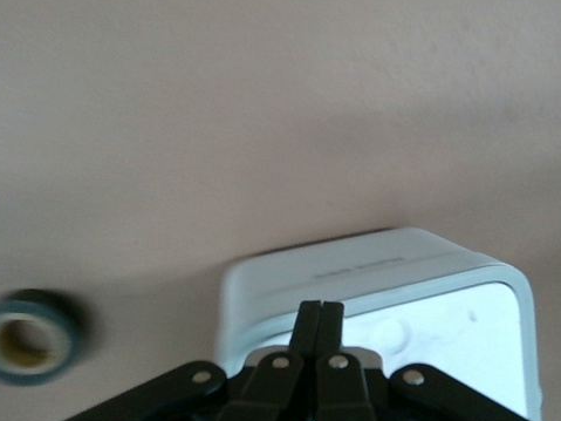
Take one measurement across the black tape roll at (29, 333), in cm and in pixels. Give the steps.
Physical size ≈ 5.3 cm
Opposite edges: (27, 290), (27, 384)
Size in the image = 384 - 290 = 94 px
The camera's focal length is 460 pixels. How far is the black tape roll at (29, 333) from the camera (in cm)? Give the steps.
Distance from the camera = focal length * physical size / size in the image = 460 * 5.3 / 94 = 25.9 cm
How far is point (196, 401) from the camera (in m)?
0.106
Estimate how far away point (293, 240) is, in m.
0.306
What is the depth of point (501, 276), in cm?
21.2
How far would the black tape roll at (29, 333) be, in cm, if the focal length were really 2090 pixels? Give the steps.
Distance from the camera = focal length * physical size / size in the image = 2090 * 5.3 / 94 = 117.8 cm
